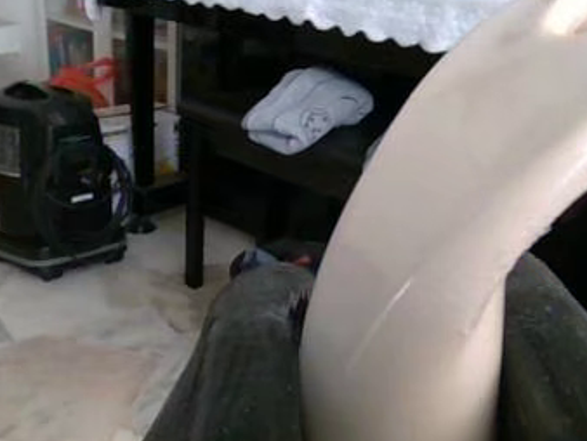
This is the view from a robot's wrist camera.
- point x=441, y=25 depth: 48.0 in.
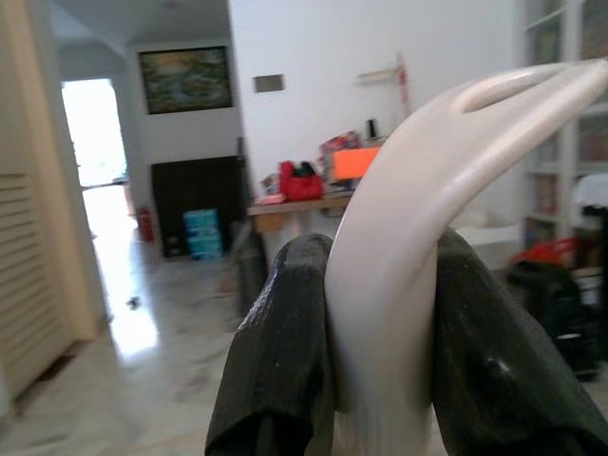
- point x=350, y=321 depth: 2.5 in.
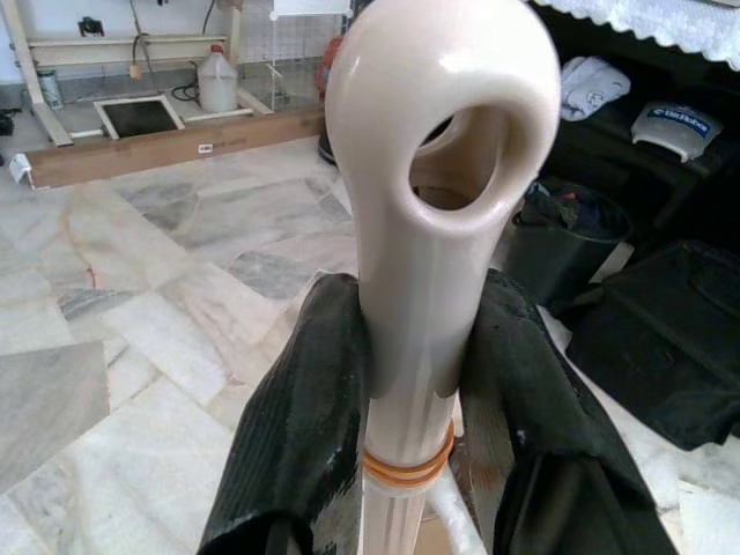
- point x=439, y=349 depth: 3.2 in.
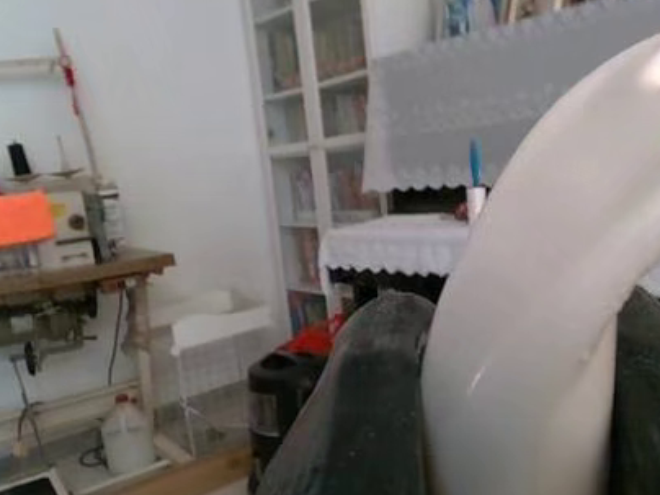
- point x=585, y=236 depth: 2.3 in.
